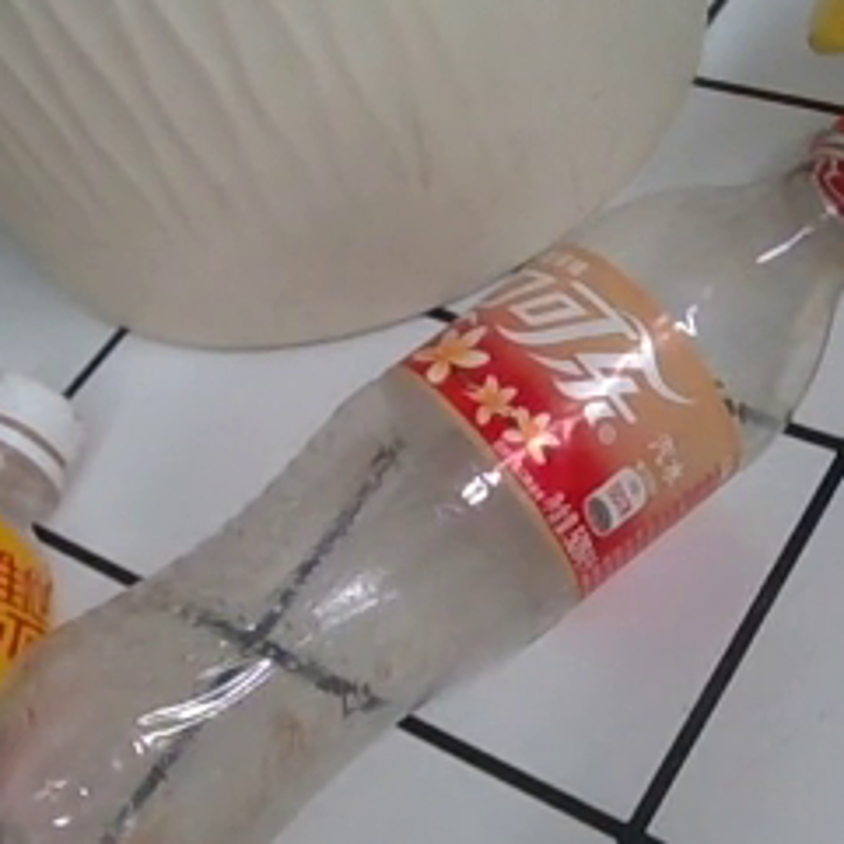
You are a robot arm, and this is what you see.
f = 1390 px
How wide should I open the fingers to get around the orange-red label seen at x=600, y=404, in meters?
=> Just about 0.059 m.
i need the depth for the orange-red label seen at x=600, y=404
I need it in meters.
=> Looks like 0.255 m.
